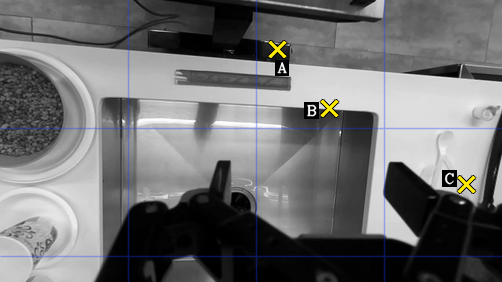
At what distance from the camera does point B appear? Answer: 58.8 centimetres
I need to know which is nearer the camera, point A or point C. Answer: point C
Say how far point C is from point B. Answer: 38.5 centimetres
